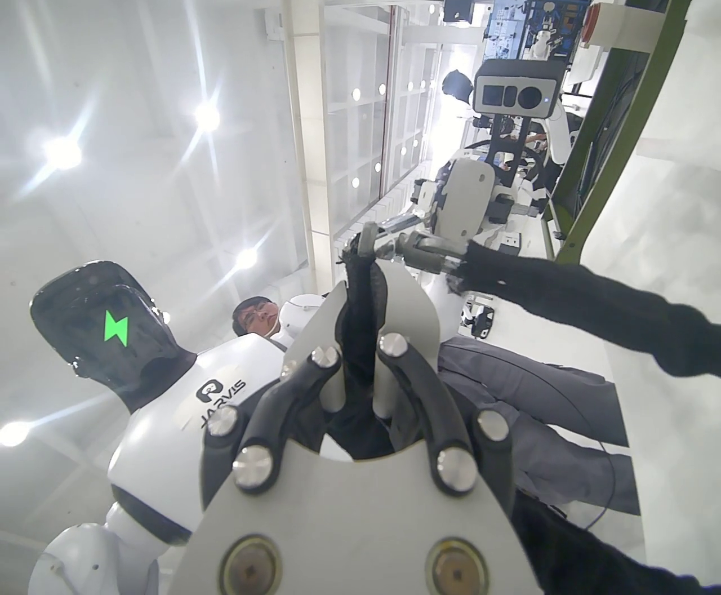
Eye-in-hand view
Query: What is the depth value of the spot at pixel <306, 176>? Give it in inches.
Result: It's about 212.1 inches away.
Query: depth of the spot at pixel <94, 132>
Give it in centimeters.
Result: The spot at pixel <94, 132> sits about 280.8 centimeters away.
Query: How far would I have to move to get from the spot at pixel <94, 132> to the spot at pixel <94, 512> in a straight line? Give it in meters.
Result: It's about 4.546 meters.
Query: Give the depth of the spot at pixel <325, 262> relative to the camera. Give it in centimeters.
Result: About 599.8 centimeters from the camera.
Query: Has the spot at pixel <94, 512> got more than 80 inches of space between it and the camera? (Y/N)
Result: Y
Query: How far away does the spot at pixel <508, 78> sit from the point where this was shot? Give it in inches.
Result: Close to 8.1 inches.
